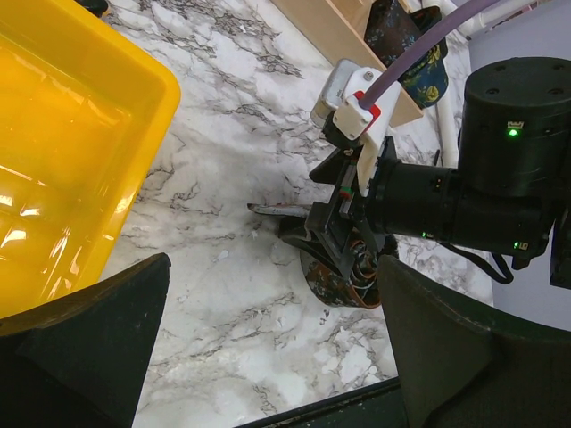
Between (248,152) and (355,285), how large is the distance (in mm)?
176

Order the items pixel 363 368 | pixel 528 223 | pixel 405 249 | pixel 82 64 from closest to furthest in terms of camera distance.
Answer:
pixel 528 223 < pixel 82 64 < pixel 363 368 < pixel 405 249

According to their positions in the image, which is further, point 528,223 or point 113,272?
point 113,272

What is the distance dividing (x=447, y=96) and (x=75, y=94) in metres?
0.630

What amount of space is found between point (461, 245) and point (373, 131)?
11.1 cm

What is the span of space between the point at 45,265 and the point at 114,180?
75mm

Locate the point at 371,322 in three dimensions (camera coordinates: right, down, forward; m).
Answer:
(0.109, 0.136, 0.456)

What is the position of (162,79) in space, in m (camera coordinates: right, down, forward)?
(-0.087, -0.096, 0.240)

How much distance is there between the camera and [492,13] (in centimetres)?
77.8

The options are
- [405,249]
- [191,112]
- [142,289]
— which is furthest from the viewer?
[405,249]

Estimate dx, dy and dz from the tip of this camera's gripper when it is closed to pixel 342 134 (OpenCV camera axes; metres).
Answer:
(0.038, -0.068, 0.054)

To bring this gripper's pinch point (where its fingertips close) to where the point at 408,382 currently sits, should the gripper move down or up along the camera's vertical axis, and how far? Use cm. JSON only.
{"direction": "down", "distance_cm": 3.5}

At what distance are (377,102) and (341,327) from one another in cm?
29.1

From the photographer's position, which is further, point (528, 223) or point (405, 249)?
point (405, 249)

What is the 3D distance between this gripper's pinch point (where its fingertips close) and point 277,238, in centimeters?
22.1

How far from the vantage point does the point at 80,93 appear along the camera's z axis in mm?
258

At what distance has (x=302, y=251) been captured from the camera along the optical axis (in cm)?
38.5

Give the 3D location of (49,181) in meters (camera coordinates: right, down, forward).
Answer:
(-0.166, -0.026, 0.241)

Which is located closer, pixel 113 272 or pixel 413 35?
pixel 113 272

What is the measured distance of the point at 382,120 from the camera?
208 millimetres

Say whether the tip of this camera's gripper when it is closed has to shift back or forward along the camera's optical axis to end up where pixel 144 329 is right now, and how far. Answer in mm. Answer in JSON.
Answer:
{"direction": "back", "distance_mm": 26}

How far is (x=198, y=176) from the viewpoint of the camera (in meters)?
0.318

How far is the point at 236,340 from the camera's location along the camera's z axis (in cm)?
32.3

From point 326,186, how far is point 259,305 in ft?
0.561

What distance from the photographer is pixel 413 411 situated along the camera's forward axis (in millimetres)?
108

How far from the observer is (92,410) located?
0.298 feet

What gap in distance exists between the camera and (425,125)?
2.064ft
